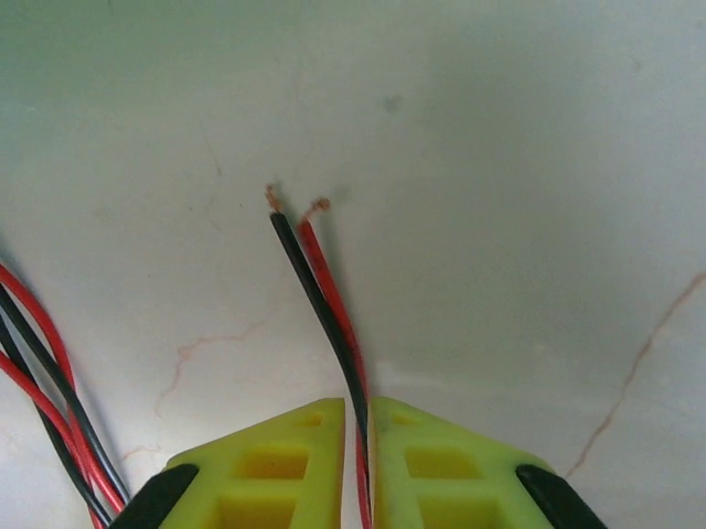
The spot at pixel (407, 61) sits 0.078 m from the camera.
The picture puts the spot at pixel (613, 290) at a depth of 0.082 m.
For the spot at pixel (128, 99) versus the spot at pixel (596, 50), closer to the camera is the spot at pixel (596, 50).
